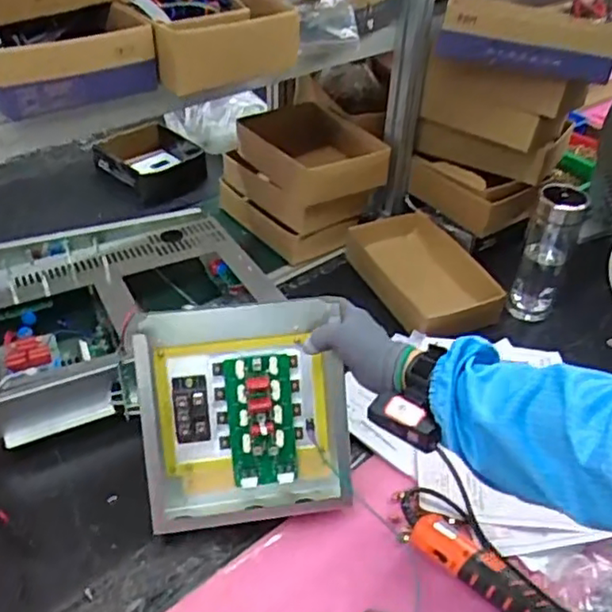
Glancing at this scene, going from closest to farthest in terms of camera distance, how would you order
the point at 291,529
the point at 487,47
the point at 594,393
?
the point at 594,393, the point at 291,529, the point at 487,47

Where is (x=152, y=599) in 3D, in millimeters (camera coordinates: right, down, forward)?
(-162, 311, 665)

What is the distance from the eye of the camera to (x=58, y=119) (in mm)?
677

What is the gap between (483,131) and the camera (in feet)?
3.368

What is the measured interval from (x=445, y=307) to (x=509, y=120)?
1.161 feet

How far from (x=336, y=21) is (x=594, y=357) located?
63.7 centimetres

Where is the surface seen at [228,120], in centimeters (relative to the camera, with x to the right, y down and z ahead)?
(-16.9, -40.5, 137.4)

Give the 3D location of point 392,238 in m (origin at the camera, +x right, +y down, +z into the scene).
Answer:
(0.156, -0.122, 1.128)

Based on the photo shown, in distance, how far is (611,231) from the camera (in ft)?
3.933

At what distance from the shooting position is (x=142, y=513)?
0.728 metres

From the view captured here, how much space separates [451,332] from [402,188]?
34.5 centimetres

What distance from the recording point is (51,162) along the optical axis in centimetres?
137.0

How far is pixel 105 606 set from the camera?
656 mm

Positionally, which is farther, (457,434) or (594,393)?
(457,434)

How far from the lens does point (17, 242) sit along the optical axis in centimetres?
105.0

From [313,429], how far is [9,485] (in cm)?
36.5

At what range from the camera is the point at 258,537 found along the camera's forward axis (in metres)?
0.723

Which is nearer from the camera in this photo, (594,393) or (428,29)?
(594,393)

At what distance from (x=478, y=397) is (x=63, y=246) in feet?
2.483

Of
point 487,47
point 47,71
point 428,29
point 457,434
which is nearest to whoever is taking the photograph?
point 457,434

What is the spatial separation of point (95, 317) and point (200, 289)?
0.173m

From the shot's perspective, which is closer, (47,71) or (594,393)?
(594,393)

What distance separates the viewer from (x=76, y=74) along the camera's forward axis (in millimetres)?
641
